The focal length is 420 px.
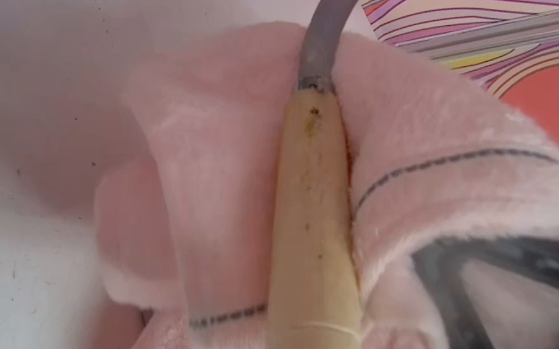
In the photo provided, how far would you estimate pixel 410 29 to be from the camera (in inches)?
30.44

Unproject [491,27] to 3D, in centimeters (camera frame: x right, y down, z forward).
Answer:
(37.6, -24.0, 75.7)

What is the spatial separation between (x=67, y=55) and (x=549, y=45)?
2.585 ft

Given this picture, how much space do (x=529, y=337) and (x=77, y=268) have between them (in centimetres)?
18.3

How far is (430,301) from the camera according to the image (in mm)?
110

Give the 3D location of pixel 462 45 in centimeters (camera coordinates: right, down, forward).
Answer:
(34.1, -21.9, 79.2)

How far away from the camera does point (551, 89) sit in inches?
27.98

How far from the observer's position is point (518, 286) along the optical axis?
0.369 ft

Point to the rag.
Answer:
(419, 166)

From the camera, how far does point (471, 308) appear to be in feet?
0.37

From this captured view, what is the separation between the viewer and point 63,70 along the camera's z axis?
20.2 centimetres

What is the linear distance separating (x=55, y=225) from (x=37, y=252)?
1.3 centimetres

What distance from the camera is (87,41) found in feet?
0.71

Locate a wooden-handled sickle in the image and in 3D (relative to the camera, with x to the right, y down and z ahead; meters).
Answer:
(312, 245), at (0.010, 0.019, 0.114)

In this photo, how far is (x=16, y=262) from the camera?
172 mm
